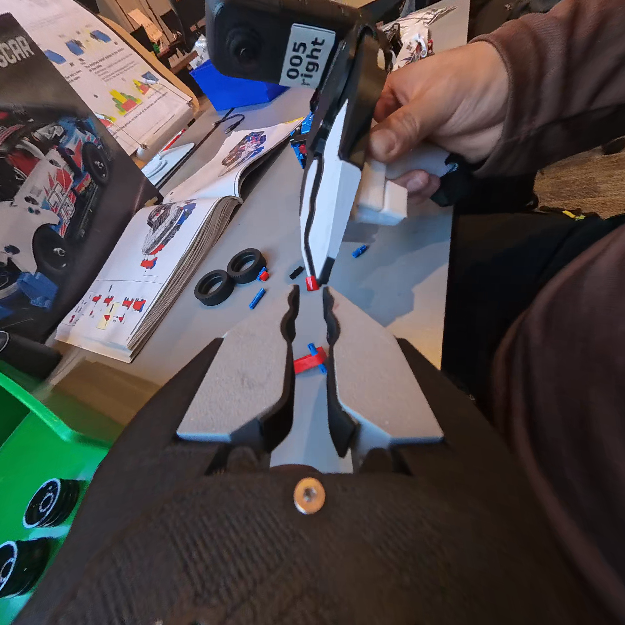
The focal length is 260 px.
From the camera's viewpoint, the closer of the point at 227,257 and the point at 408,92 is the point at 408,92.
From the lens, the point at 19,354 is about 29.2 cm away.
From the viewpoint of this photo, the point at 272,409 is 7.0 cm away.
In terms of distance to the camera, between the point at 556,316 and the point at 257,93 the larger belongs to the point at 257,93.
